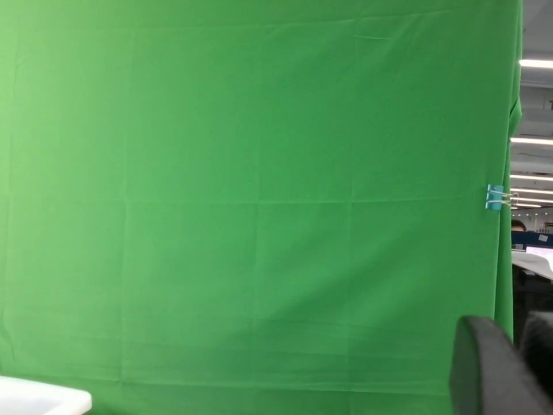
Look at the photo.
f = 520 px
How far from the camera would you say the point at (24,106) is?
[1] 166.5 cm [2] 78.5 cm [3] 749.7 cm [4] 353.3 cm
[2] 78.5 cm
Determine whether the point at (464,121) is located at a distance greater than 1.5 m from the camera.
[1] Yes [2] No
[2] No
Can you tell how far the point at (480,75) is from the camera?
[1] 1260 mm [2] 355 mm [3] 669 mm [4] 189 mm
[3] 669 mm
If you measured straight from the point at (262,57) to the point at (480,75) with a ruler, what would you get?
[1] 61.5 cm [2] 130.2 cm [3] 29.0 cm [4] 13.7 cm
[3] 29.0 cm
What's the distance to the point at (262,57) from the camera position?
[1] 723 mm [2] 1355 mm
[1] 723 mm
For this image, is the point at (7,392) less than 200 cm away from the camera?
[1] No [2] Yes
[2] Yes
